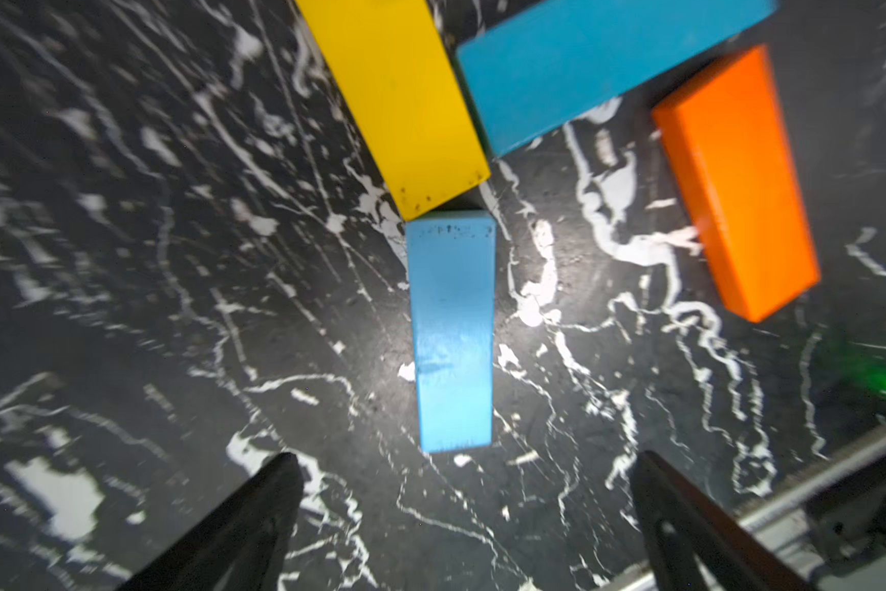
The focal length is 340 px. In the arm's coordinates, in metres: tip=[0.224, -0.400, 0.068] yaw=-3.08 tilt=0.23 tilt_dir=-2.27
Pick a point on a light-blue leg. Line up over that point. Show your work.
Light-blue leg: pixel (453, 333)
Spot straight below the gripper: (453, 390)
Gap right in the image: about 0.000 m
Gap up in the image: about 0.022 m
Image right, in the arm's axes = (cos(yaw), sin(yaw)) = (cos(-3.08), sin(-3.08)) = (-0.998, -0.062)
Image up, in the arm's axes = (-sin(yaw), cos(yaw)) = (0.062, -0.998)
Move = gap right * image right + gap up * image up = 0.000 * (-0.998, -0.062) + 0.022 * (0.062, -0.998) = (0.001, -0.022) m
New position = tip + move = (0.224, -0.400) + (0.001, -0.022) = (0.225, -0.422) m
Length of the move = sqrt(0.001^2 + (-0.022)^2) = 0.022 m
Lined up to begin with (within 0.02 m)? 0.022 >= 0.02, so no
